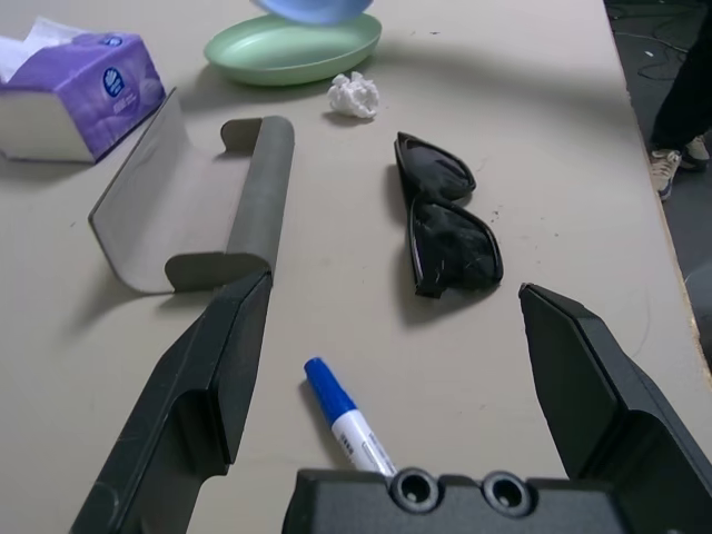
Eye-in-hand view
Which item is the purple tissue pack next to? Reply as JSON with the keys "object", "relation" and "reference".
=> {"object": "purple tissue pack", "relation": "next to", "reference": "grey curved holder"}
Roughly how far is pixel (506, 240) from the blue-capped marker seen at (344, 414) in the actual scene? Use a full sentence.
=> The 3D distance between pixel (506, 240) and the blue-capped marker seen at (344, 414) comes to 5.9 in.
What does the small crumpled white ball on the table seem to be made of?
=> It seems to be made of crumpled tissue or paper.
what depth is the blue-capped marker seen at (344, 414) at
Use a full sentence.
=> The camera's distance to the blue-capped marker seen at (344, 414) comes out to 7.1 in.
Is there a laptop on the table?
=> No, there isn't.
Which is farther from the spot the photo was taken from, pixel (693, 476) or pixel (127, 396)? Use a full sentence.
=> Between pixel (127, 396) and pixel (693, 476), the one that lies farther from the camera is pixel (127, 396).
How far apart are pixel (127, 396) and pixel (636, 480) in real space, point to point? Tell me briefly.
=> The distance of pixel (127, 396) from pixel (636, 480) is about 8.2 in.
